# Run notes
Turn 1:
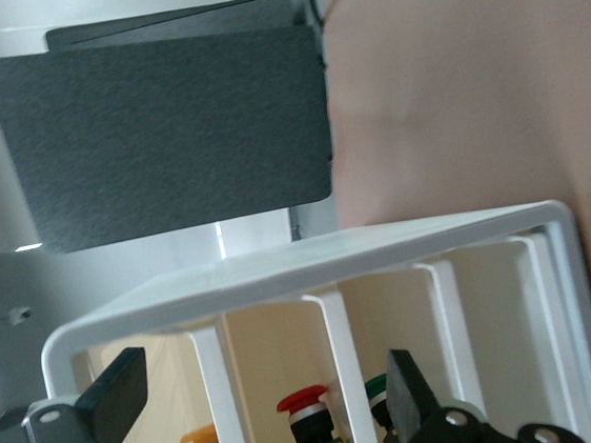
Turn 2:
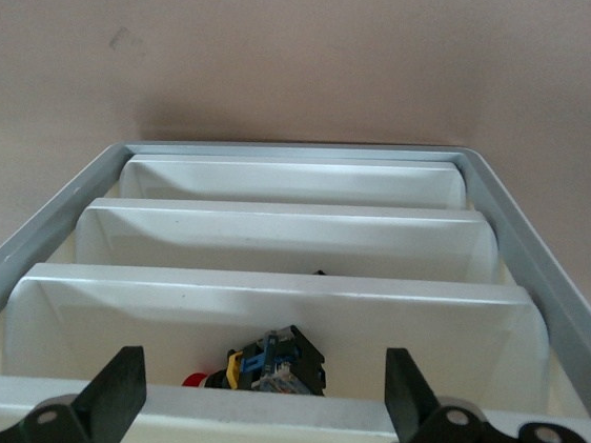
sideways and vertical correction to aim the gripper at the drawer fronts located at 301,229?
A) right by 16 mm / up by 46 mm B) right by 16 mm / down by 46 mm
A
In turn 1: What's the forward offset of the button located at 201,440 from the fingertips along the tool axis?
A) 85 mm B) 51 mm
A
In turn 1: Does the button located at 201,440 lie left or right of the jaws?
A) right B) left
B
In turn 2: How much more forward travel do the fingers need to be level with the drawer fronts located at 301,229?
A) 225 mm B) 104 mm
B
